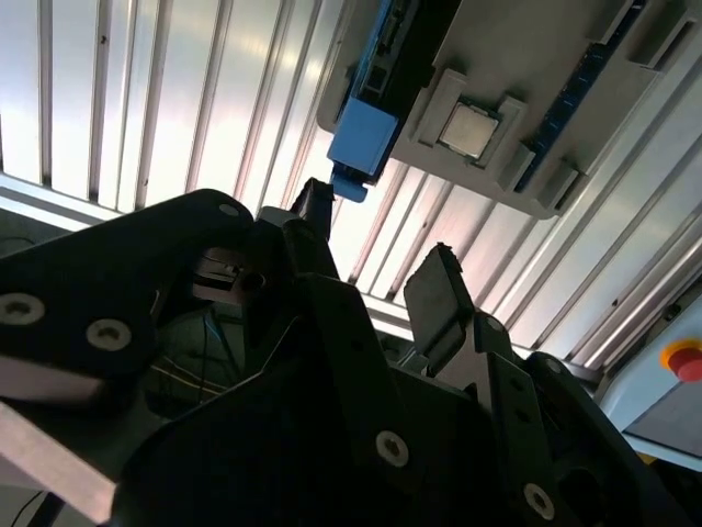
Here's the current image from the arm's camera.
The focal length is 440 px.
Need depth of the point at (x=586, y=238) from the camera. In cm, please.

It's about 37.4cm away.

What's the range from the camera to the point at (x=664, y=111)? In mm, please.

The depth is 316mm.

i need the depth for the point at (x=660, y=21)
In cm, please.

Roughly 27.1cm from the viewpoint.

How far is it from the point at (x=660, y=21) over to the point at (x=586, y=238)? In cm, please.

16.7cm

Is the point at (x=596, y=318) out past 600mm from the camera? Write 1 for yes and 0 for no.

0

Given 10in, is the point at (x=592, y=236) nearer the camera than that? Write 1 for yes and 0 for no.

0

